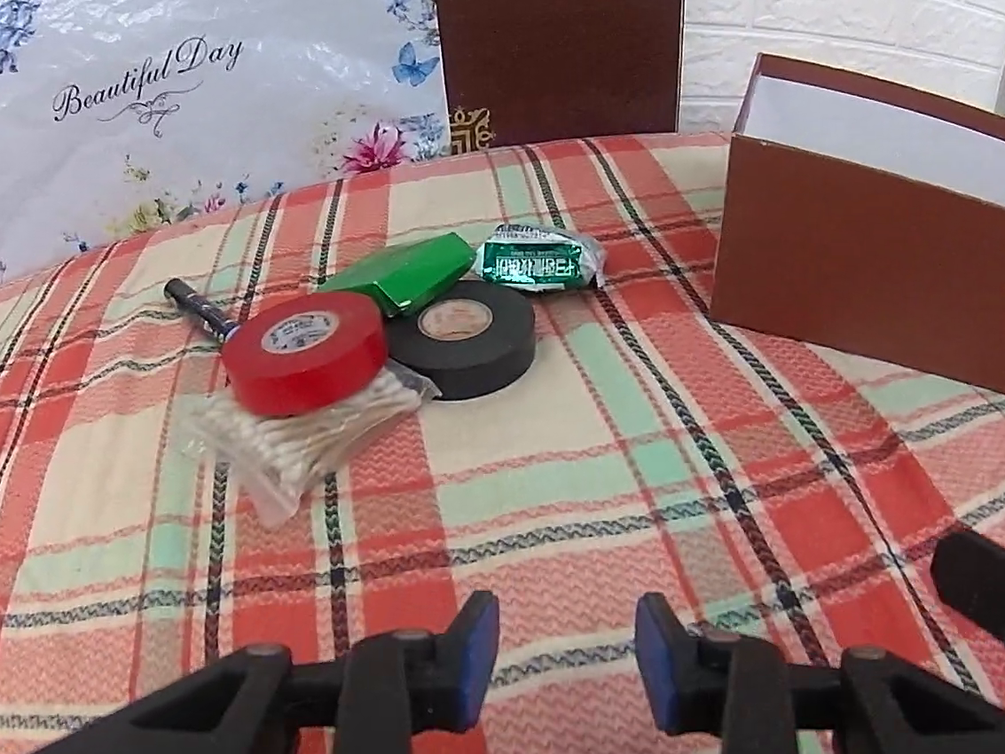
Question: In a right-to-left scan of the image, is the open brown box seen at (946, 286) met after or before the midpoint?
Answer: before

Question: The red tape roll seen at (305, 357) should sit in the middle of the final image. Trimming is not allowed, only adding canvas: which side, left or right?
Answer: left

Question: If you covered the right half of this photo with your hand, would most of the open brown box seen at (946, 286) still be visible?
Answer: no

